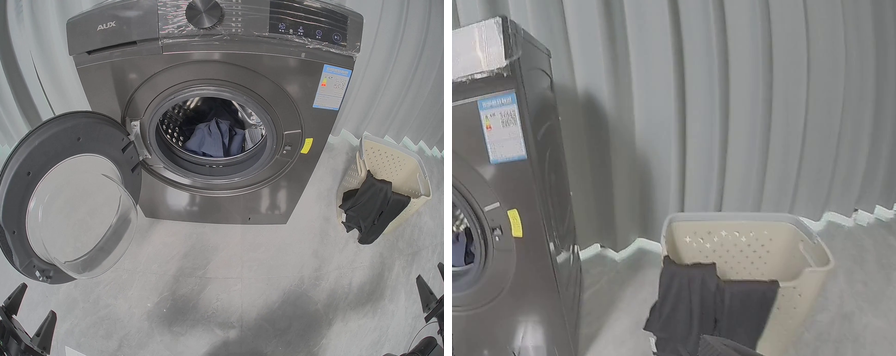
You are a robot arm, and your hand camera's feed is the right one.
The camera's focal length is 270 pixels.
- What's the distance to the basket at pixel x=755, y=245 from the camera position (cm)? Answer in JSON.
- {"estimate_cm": 80.2}
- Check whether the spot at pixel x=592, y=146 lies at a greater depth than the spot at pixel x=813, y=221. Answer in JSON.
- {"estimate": false}
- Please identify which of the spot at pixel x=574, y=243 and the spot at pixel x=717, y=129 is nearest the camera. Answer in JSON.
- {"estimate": "spot at pixel x=574, y=243"}
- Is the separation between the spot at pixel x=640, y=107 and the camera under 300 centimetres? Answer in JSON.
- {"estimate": true}
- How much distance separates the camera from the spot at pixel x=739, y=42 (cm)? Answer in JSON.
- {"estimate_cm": 104.9}
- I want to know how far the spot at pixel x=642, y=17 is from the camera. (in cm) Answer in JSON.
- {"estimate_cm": 92.0}
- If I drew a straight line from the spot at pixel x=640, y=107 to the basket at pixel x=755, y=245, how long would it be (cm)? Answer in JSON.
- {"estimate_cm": 64.5}
